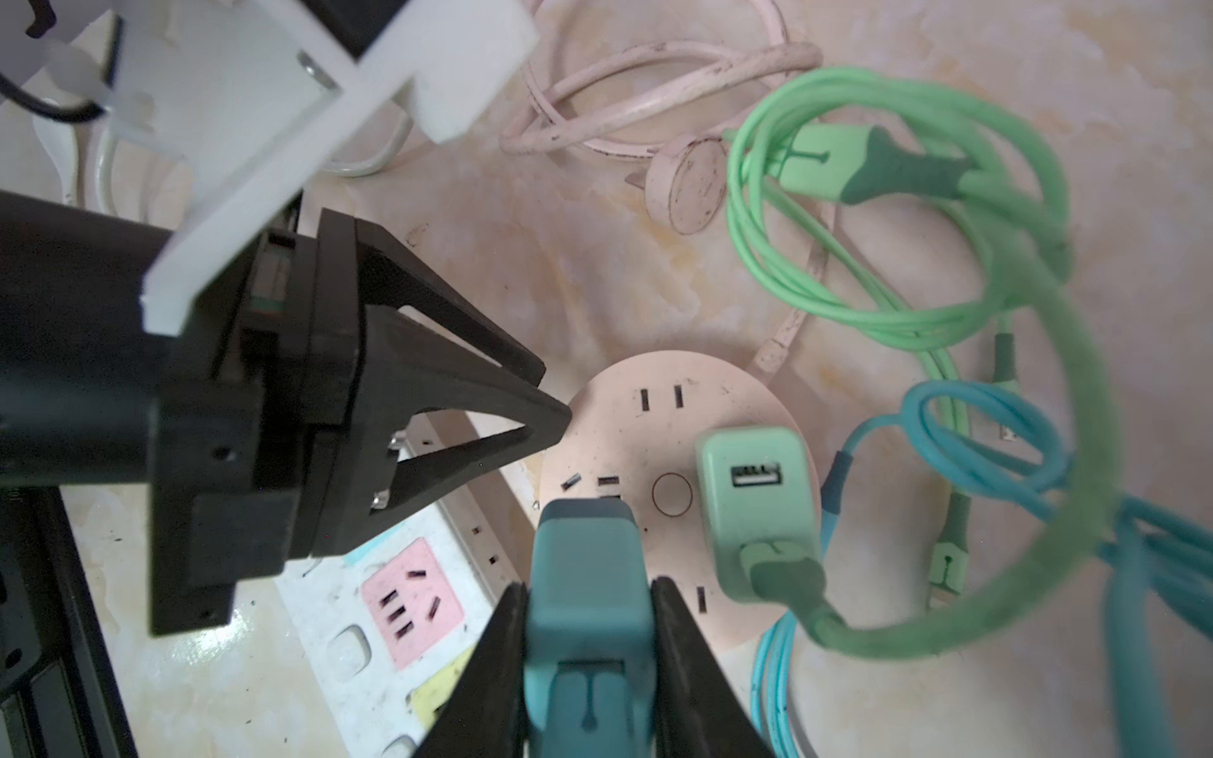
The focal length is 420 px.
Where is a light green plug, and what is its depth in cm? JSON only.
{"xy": [755, 506], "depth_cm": 10.8}
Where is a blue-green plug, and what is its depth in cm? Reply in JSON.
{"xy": [591, 558], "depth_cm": 9.5}
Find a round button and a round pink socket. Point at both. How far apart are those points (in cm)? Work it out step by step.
Round button: at (670, 493), depth ≈ 15.6 cm
Round pink socket: at (656, 421), depth ≈ 15.9 cm
Gap in the image plane ≈ 2.5 cm
Depth gap = 15.9 - 15.6 = 0.3 cm
Distance = √(gap in the image plane² + depth gap²) = √(2.5² + 0.3²) = 2.5 cm
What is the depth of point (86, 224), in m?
0.09
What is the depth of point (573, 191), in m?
0.21
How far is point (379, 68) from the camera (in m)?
0.07
